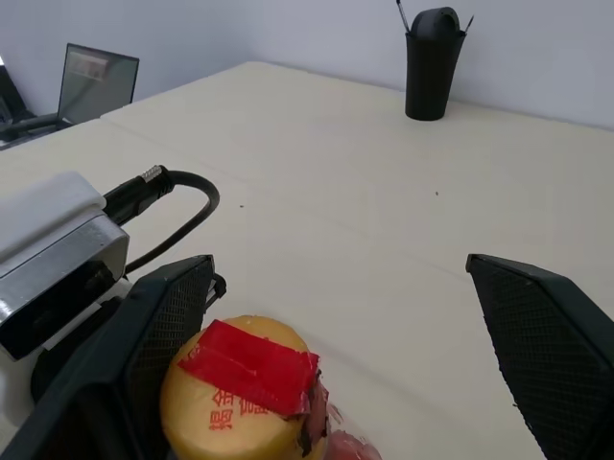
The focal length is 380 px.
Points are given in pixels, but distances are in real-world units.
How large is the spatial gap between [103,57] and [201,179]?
3.347 ft

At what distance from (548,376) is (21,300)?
0.124 m

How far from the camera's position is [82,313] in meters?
0.137

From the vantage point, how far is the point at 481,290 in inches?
3.84

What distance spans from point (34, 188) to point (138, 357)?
7.8 centimetres

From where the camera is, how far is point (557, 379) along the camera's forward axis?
0.067 meters

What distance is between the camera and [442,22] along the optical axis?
1.723ft

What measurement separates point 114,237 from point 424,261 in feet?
0.979

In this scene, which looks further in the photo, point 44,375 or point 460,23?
point 460,23

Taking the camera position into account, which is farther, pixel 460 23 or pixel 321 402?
pixel 460 23

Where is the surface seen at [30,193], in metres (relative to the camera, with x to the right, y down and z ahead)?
(-0.078, -0.010, 0.109)

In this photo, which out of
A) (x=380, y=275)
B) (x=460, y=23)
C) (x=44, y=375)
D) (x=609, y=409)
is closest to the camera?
(x=609, y=409)

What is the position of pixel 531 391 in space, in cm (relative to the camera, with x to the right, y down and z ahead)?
(4.6, 3.2, 7.4)

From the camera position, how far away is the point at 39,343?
119 mm

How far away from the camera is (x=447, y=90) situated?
0.570 meters

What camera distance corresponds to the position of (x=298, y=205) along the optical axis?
0.437 m

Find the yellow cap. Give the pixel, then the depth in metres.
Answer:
(238, 402), 0.069 metres

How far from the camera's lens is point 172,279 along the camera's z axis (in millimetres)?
81
